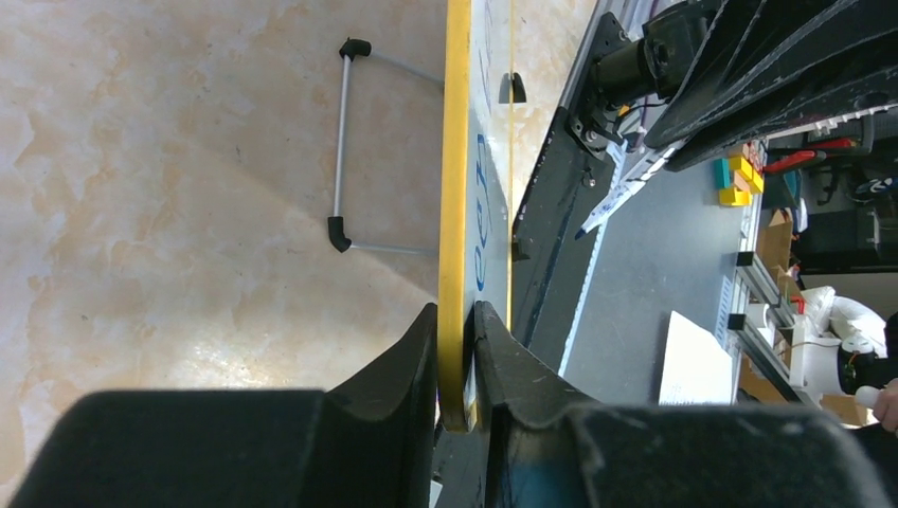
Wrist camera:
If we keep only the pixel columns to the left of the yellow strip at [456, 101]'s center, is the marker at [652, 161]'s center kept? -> no
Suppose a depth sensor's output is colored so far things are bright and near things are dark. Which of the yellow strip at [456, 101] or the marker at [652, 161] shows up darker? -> the yellow strip
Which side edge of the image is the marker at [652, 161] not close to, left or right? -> left
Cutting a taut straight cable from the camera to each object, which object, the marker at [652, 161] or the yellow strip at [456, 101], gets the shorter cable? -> the yellow strip
